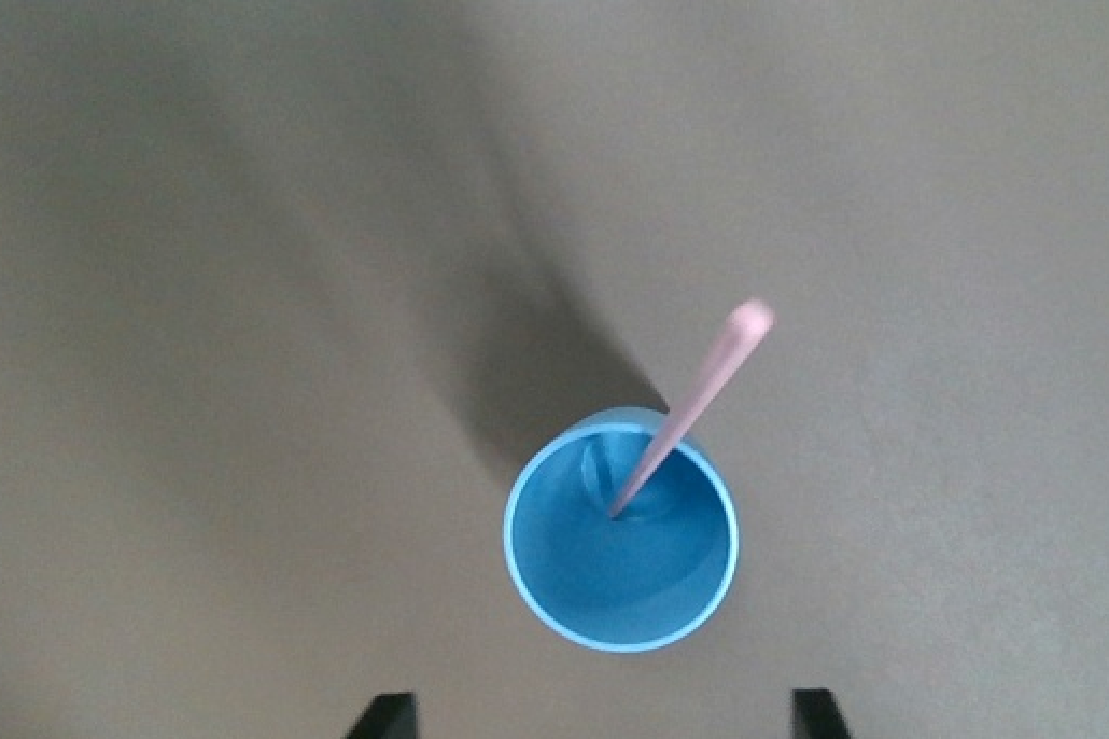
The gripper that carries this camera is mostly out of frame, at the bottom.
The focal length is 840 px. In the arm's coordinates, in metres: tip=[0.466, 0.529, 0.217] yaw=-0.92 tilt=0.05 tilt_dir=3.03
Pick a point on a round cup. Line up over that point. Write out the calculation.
Round cup: at (629, 582)
Where the gripper would land: (650, 475)
Error right in the picture ≈ -0.007 m
Error up in the picture ≈ -0.032 m
Picture right, in the arm's axes = (cos(yaw), sin(yaw)) = (cos(-0.92), sin(-0.92)) = (0.606, -0.796)
Picture up, in the arm's axes = (-sin(yaw), cos(yaw)) = (0.796, 0.606)
Move = error right * picture right + error up * picture up = -0.007 * (0.606, -0.796) + (-0.032) * (0.796, 0.606) = (-0.030, -0.014) m
Target = tip + move = (0.466, 0.529) + (-0.030, -0.014) = (0.436, 0.515) m
Length of the move = sqrt((-0.030)^2 + (-0.014)^2) = 0.033 m
Lined up already (within 0.02 m)? 0.033 >= 0.02, so no
